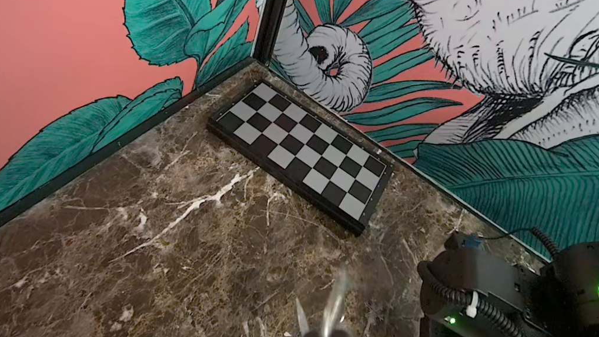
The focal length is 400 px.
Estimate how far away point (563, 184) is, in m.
0.66
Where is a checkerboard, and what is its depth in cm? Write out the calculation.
Position in the image: (278, 133)
Edge pixels: (234, 101), (376, 202)
Span in pixels = √((376 − 234)² + (202 − 101)²) = 174 px
Real span ≈ 27.4 cm
Depth = focal length × real span / span in pixels = 400 × 27.4 / 174 = 63.0 cm
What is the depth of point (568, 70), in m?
0.58
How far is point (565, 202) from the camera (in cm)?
67.6
